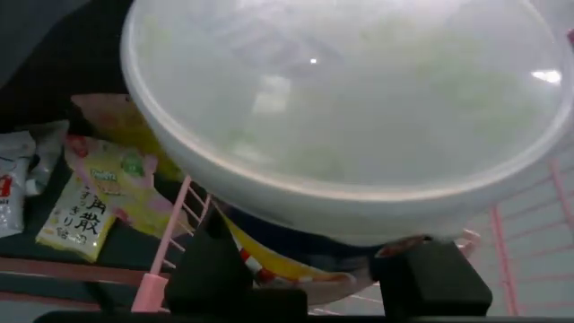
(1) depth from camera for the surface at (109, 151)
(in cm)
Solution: roughly 39.4 centimeters
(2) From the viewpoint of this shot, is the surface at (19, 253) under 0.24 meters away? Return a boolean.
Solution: false
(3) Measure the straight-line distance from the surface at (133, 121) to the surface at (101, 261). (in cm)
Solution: roughly 25.7 centimeters
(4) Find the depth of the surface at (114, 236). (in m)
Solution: roughly 0.527 meters
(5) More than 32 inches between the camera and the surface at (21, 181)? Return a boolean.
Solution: false
